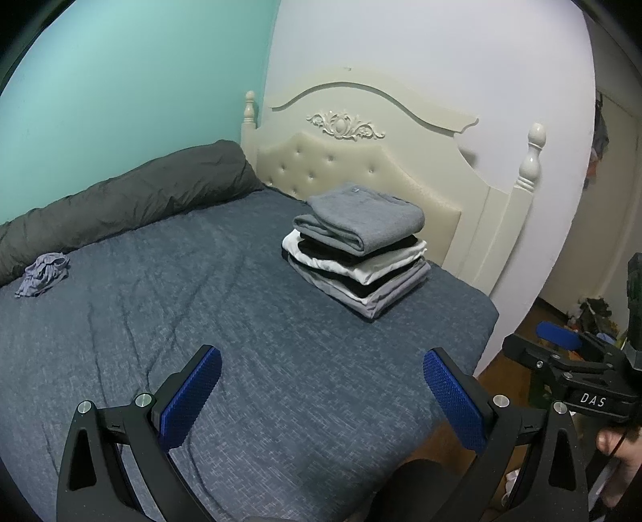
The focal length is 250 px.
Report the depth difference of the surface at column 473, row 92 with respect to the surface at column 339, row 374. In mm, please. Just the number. 74
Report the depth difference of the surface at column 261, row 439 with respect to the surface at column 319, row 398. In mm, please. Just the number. -76
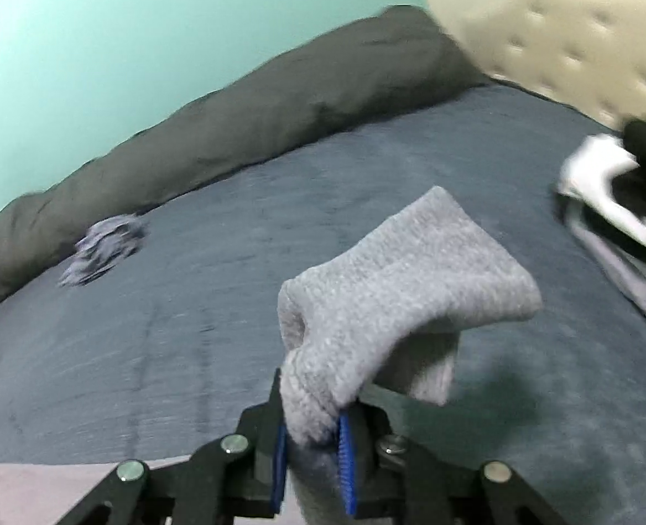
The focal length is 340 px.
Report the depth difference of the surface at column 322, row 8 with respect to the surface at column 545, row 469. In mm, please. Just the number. 636
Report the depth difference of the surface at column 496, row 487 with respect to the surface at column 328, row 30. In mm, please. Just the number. -823
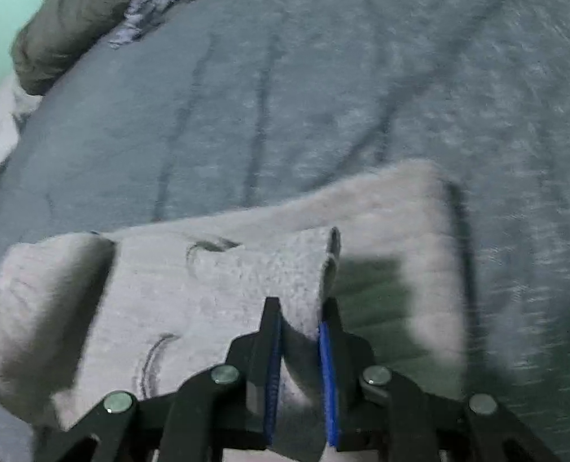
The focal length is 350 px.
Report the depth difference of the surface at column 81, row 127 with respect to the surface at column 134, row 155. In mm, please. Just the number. 172
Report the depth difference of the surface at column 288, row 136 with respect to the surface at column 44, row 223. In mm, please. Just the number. -213
